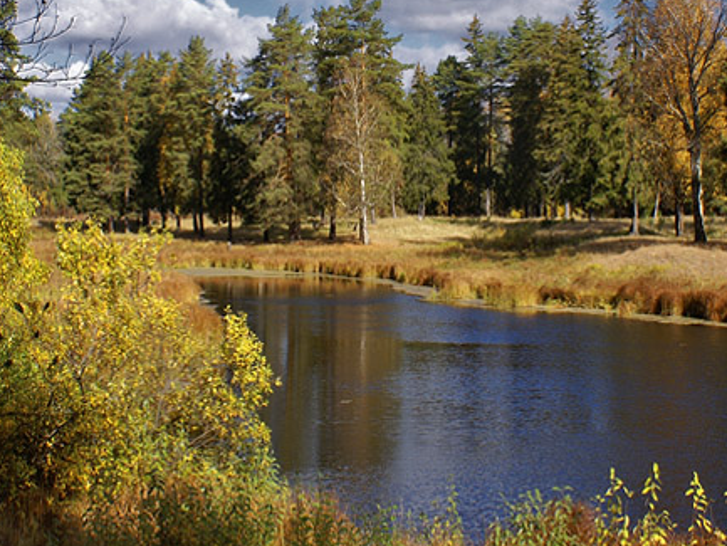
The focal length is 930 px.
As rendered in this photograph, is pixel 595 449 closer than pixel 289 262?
Yes

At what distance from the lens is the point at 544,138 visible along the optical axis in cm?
5642

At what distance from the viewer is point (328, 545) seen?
7717mm

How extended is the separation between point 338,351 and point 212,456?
12976mm

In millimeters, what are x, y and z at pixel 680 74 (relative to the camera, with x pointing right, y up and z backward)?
(12930, 8076, -37392)

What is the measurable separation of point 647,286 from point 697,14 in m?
12.5

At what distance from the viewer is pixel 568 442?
571 inches

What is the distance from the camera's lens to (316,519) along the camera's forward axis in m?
7.89

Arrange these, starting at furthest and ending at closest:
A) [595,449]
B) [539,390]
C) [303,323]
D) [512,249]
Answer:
[512,249] > [303,323] > [539,390] > [595,449]

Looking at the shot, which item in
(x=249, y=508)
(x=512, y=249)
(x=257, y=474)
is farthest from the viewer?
(x=512, y=249)

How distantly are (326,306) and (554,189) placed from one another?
25.6 metres

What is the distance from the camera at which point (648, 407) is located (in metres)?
16.8

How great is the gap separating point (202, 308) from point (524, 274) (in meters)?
13.5

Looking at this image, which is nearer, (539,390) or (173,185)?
(539,390)

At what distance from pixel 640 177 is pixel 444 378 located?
30.2m

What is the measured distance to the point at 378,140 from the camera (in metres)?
51.4

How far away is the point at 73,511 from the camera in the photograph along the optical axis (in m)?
8.62

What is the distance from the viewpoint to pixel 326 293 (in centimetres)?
3612

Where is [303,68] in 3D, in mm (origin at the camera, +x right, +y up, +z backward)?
(-3662, 12443, -55743)

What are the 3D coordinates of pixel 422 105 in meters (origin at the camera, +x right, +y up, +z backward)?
(4.50, 12.86, -70.47)

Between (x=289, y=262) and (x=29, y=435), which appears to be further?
(x=289, y=262)

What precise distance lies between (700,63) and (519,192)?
86.0 feet

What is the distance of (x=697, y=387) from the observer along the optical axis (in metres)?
18.3
